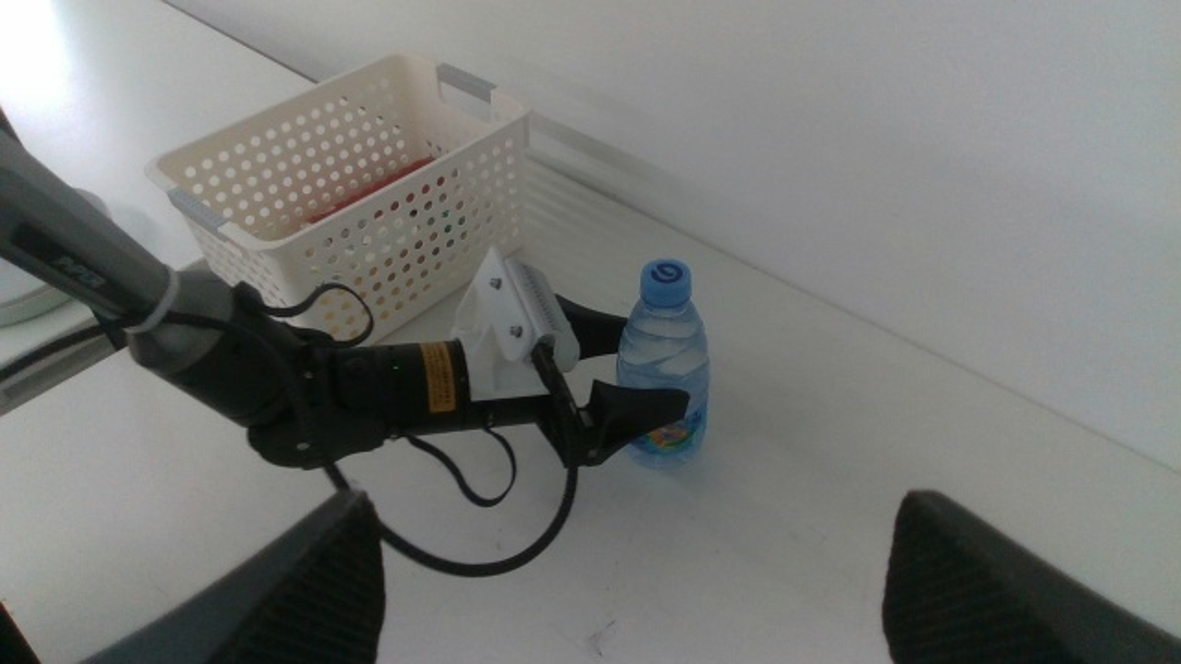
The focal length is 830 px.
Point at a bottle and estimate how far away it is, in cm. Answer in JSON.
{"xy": [663, 371], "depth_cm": 52.3}
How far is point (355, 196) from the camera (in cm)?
81.7
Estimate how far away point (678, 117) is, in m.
0.73
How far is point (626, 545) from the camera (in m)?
0.58
